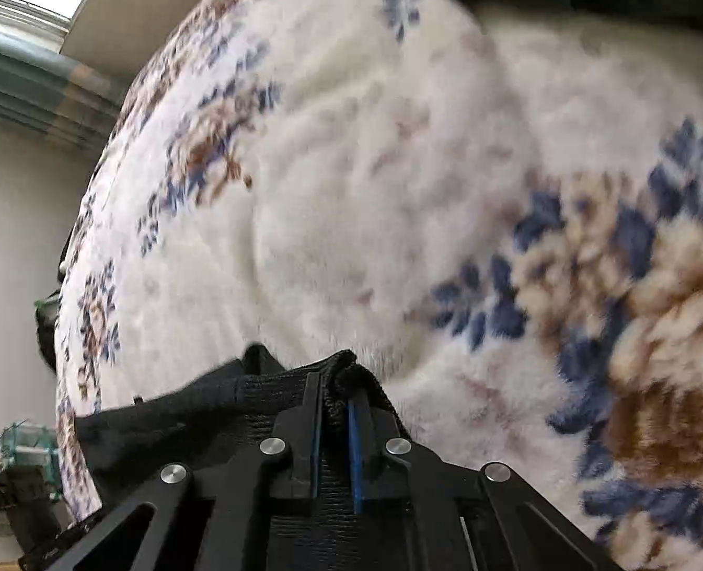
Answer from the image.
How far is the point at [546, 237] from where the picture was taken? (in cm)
12.1 cm
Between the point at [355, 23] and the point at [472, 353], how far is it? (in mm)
278 mm
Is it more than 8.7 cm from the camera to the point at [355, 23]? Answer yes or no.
Yes
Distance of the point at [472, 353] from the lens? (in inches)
5.1 in
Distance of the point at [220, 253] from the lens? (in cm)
23.0 cm
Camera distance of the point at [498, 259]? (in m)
0.132 m
